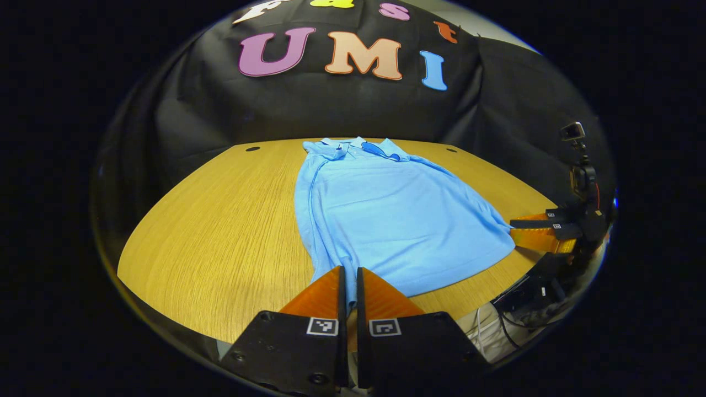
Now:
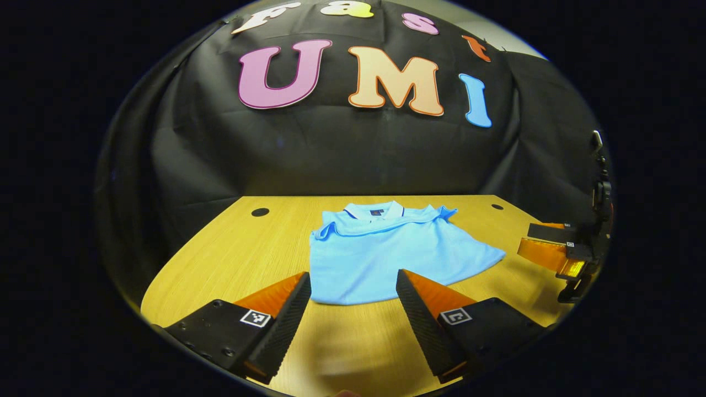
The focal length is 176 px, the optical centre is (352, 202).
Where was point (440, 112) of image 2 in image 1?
[399, 77]
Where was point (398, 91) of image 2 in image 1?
[364, 62]
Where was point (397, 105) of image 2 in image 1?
[362, 71]
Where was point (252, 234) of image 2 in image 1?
[251, 158]
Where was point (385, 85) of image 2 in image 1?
[354, 58]
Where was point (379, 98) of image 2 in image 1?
[349, 67]
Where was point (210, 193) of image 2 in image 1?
[206, 145]
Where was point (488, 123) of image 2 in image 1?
[444, 87]
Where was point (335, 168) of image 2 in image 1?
[313, 118]
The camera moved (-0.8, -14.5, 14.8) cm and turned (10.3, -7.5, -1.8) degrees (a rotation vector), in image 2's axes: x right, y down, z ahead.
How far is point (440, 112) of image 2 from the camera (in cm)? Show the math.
In image 1: (399, 77)
Lens distortion: too large to triangulate
Depth by eye ~ 47.5 cm
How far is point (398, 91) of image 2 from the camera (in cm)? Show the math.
In image 1: (364, 62)
Lens distortion: too large to triangulate
Depth by eye ~ 43.6 cm
